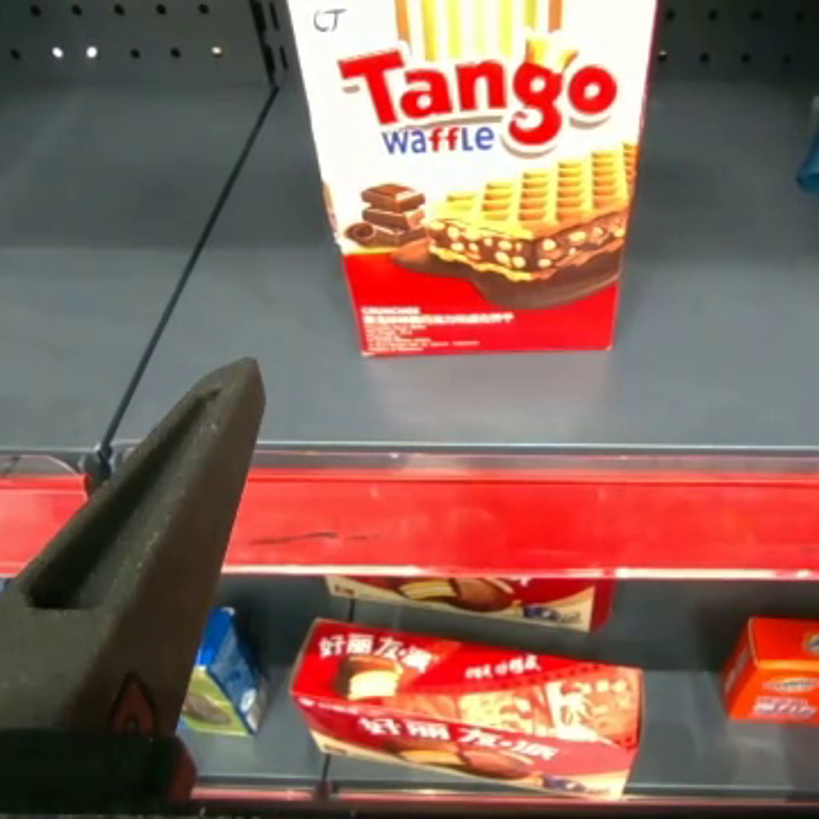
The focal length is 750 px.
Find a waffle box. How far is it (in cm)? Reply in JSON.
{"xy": [474, 94], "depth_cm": 20.4}
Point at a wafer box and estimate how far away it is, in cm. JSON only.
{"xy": [813, 672], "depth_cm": 50.8}
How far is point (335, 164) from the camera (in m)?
0.22
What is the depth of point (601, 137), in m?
0.21
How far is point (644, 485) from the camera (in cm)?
24.4
